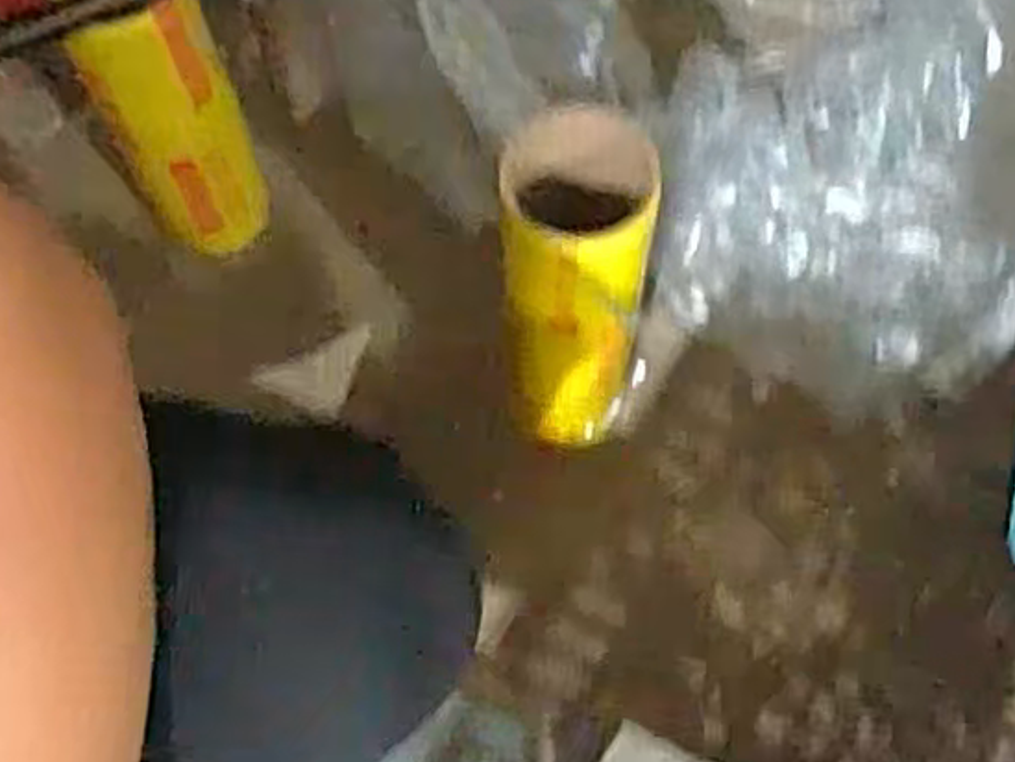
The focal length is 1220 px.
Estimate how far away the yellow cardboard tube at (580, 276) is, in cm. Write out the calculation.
Edge pixels: (580, 104), (580, 448)
Actual size ≈ 22.4 cm
Apparent size = 448 - 104 = 344 px
Depth = focal length * actual size / apparent size = 1220 * 22.4 / 344 = 79.4 cm
